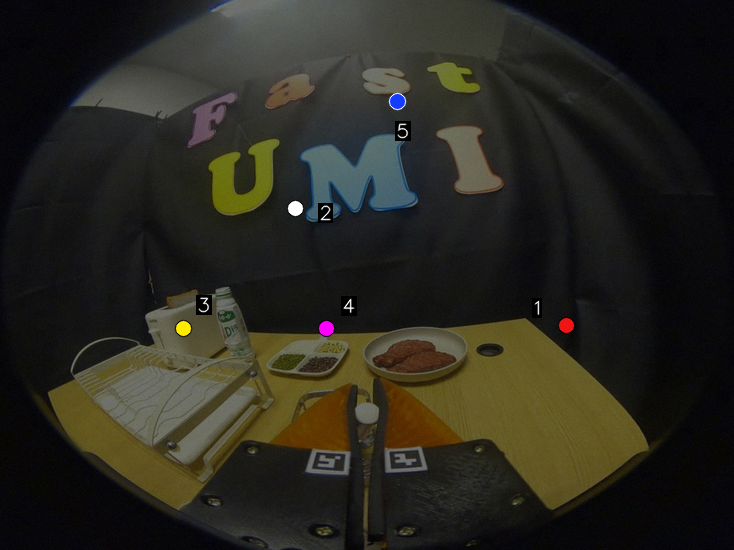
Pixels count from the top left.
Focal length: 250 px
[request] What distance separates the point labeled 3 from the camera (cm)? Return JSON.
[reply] {"estimate_cm": 44.0}
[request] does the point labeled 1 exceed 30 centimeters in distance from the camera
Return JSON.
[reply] {"estimate": true}
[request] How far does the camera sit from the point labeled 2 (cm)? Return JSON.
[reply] {"estimate_cm": 76.2}
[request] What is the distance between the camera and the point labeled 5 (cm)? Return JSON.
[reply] {"estimate_cm": 68.3}
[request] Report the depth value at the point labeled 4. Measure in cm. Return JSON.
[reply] {"estimate_cm": 79.3}
